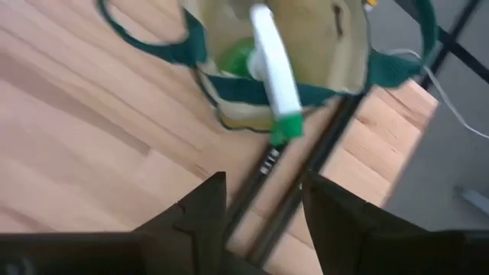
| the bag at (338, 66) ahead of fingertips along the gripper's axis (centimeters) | 12.3 |
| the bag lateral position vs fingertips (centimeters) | right 7.1 |
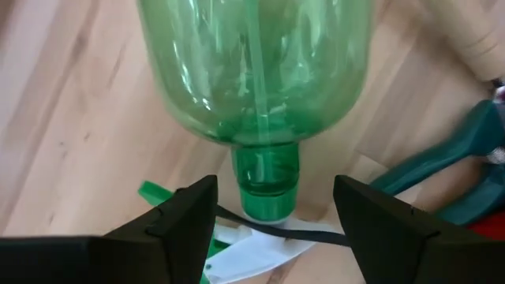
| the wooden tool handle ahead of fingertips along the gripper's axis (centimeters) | 4.1 |
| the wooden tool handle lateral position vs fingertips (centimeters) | right 9.4 |
